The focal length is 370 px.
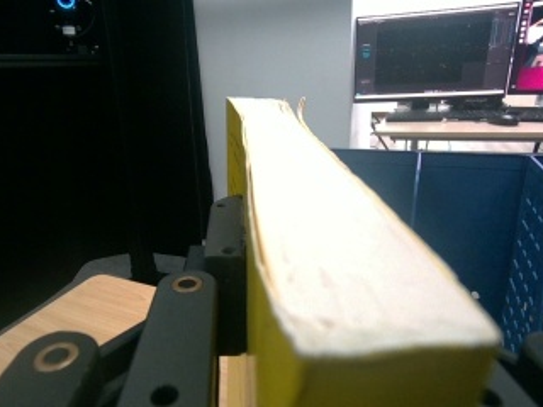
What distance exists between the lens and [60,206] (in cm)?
143.3

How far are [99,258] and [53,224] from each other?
1.073 feet

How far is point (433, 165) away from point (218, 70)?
1.718m

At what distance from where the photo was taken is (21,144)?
1.242 metres

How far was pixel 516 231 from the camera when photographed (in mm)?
336

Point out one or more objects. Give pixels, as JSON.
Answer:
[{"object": "thick yellow-covered paperback book", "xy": [355, 280]}]

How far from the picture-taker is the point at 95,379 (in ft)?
0.200

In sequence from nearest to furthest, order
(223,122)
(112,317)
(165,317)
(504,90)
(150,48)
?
1. (165,317)
2. (112,317)
3. (150,48)
4. (504,90)
5. (223,122)

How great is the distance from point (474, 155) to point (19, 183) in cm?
142.5

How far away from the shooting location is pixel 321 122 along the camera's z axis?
70.36 inches

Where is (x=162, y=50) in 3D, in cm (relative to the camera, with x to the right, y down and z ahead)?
(-42.3, -59.4, 138.9)

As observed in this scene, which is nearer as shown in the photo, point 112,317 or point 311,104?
point 112,317

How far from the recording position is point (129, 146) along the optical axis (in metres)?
1.514

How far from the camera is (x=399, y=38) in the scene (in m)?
1.602

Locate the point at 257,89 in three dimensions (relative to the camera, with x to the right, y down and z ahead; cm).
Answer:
(-7.5, -56.9, 183.2)

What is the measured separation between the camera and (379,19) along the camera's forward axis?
1598mm

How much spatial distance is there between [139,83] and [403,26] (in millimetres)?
1119

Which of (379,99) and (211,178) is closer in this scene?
(379,99)
